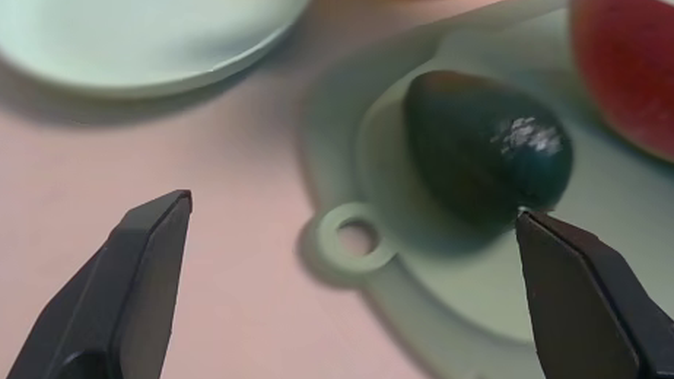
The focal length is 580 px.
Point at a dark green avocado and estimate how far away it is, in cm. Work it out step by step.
Position in the image: (489, 147)
Opposite edges: (406, 122), (566, 186)
Size in pixels = sqrt((566 - 406)^2 + (186 - 122)^2) = 172 px
Real size: about 6.8 cm
Depth = focal length * real size / size in pixels = 580 * 6.8 / 172 = 22.9 cm
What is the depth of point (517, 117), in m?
0.22
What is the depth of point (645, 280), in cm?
24.3
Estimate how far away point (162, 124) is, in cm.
31.8
